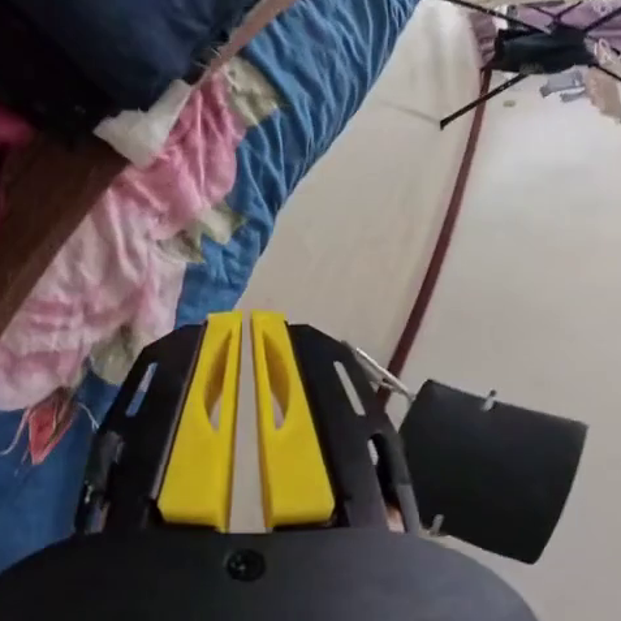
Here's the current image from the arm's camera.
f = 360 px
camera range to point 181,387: 8.3cm
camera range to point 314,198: 133.2cm
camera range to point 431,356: 206.1cm
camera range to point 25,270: 18.2cm
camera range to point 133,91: 15.6cm
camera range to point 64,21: 10.8cm
